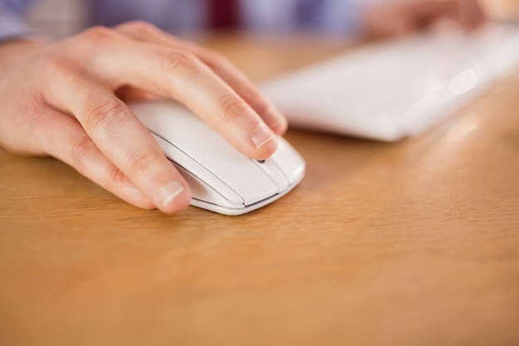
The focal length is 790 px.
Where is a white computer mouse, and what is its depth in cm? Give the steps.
Position in the image: (218, 161)
Opposite edges: (128, 104), (281, 196)
Apparent span = √((281 − 128)² + (196 − 104)²) = 179 px
Physical span ≈ 8.4 cm
Distance from the camera = focal length × physical span ÷ apparent span = 790 × 8.4 ÷ 179 = 37.1 cm
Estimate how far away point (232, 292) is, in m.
0.310
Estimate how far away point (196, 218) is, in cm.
36.3
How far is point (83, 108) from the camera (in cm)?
38.6
